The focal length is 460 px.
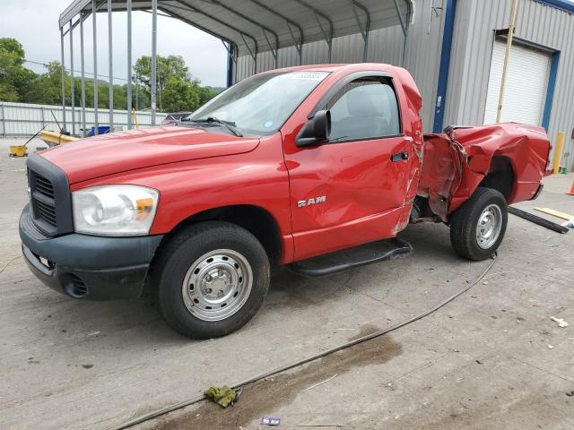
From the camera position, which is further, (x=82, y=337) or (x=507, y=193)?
(x=507, y=193)

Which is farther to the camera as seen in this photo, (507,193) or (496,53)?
(496,53)

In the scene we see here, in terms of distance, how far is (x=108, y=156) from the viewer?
3045mm

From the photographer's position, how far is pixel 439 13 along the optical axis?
38.7ft

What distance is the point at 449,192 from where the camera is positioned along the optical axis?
5.11 meters

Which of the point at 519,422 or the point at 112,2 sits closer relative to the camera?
the point at 519,422

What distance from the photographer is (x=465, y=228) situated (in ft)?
16.7

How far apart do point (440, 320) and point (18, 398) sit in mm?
3057

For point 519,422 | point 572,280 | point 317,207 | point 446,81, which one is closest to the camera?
point 519,422

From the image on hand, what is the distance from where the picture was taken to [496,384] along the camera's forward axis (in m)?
2.93

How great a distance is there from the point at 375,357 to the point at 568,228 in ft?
16.7

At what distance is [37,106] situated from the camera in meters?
33.8

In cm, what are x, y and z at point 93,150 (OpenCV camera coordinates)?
(-133, -45, 321)

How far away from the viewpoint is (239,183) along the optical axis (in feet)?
10.5

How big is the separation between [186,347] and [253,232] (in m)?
0.99

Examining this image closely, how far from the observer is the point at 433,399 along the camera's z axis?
2762 millimetres

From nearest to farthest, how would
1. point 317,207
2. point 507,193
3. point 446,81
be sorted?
1. point 317,207
2. point 507,193
3. point 446,81

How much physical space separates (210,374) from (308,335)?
33.9 inches

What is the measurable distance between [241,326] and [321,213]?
1071mm

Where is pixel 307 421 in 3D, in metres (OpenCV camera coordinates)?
(0.11, 1.13, 2.54)

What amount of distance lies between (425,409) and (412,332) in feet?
3.22

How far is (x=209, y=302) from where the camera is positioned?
3301mm

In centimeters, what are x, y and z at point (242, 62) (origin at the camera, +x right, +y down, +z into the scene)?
(-190, -655, 1992)
